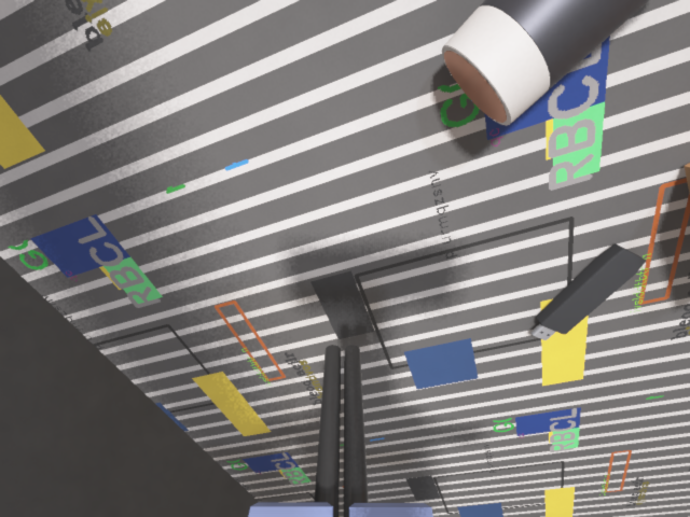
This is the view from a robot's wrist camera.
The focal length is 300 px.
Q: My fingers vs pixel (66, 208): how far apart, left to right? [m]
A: Left: 0.104m.
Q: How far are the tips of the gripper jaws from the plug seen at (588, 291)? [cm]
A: About 10.0cm.
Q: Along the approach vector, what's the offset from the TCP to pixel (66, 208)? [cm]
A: About 4.1cm.
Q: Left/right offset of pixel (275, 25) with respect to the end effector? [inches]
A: Left: 0.7in.
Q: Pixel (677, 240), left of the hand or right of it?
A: Right.
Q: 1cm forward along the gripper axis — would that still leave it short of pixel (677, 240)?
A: Yep.
